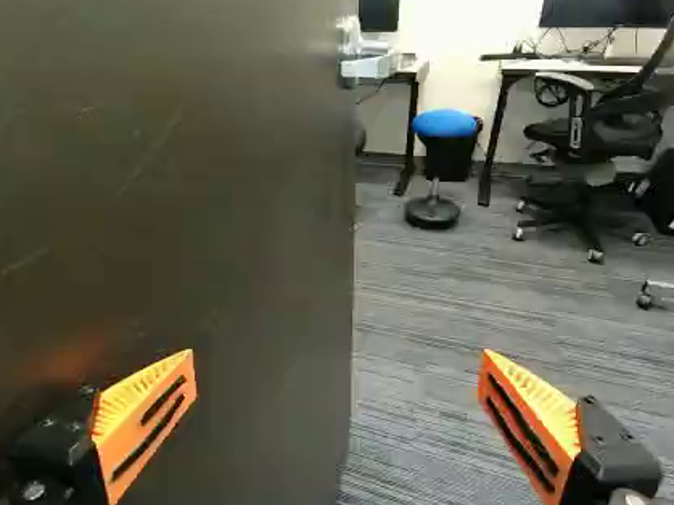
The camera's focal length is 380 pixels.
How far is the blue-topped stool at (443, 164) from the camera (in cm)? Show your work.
Actual size ≈ 60.8 cm
Opposite edges: (439, 229), (448, 110)
Size in pixels = √((448 − 439)² + (229 − 110)²) = 119 px
Distance from the camera = focal length × actual size / size in pixels = 380 × 60.8 / 119 = 194.2 cm
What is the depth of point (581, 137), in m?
1.668
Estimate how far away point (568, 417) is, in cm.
13.2
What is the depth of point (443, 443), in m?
1.108
